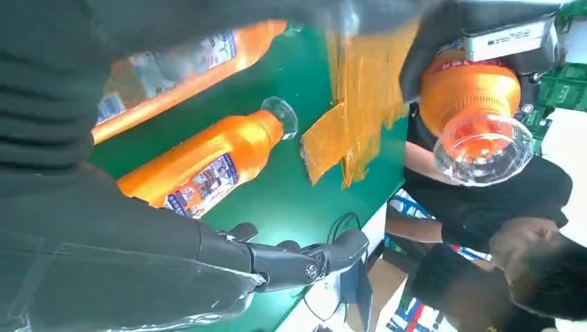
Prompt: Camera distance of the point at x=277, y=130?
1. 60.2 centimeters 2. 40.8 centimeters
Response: 2.

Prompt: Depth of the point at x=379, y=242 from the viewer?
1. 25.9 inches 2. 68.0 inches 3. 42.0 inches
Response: 3.

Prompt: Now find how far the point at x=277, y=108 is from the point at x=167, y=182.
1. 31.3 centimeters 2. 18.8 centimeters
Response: 2.

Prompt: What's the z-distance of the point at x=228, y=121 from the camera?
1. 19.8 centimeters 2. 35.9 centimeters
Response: 2.

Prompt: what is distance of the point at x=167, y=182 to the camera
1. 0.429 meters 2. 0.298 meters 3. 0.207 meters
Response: 2.

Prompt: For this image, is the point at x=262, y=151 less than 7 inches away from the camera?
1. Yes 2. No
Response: 2.

